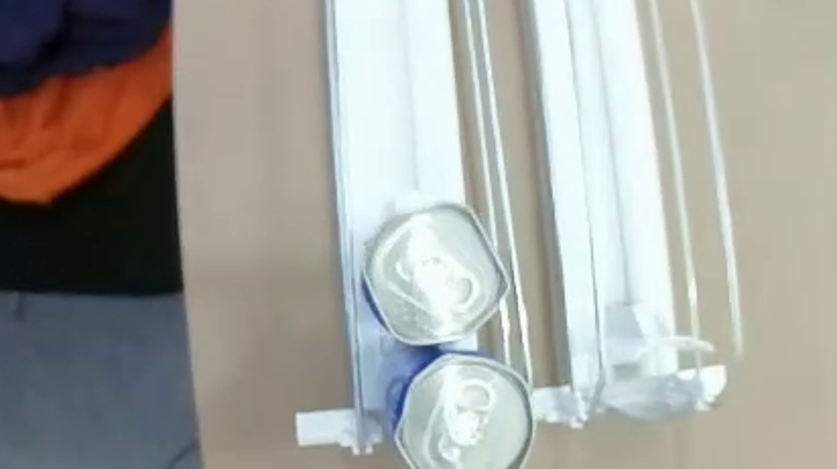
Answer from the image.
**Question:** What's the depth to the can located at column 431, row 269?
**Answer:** 257 mm.

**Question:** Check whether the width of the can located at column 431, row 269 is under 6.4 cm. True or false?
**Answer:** True.

